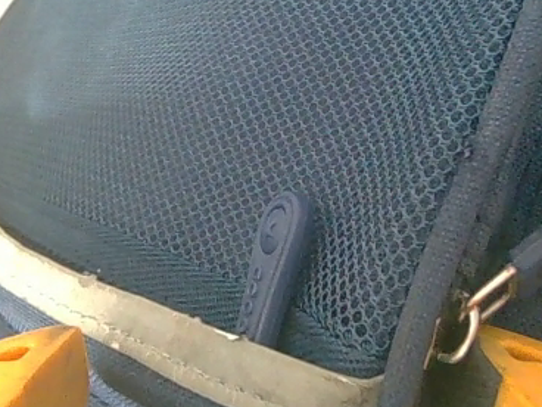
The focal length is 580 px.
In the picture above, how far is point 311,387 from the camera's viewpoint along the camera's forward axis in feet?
0.28

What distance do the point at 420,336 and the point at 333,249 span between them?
20 millimetres

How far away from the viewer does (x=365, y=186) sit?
0.09m

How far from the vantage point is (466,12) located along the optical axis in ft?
0.29

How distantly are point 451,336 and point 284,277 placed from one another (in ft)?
0.09

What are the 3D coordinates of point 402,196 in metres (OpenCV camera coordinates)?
(0.019, -0.001, 0.085)

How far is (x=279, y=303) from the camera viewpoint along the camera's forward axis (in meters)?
0.09

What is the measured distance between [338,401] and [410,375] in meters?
0.01

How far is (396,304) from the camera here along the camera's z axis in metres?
0.08

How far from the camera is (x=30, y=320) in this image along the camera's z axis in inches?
5.35

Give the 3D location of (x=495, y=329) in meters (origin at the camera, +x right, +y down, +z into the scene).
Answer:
(0.034, 0.019, 0.091)

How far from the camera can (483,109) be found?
8.1 centimetres

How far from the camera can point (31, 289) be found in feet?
0.45

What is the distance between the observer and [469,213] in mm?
79

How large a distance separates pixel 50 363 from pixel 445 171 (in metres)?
0.06

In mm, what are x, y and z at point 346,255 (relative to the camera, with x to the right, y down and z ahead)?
(12, 8, 90)
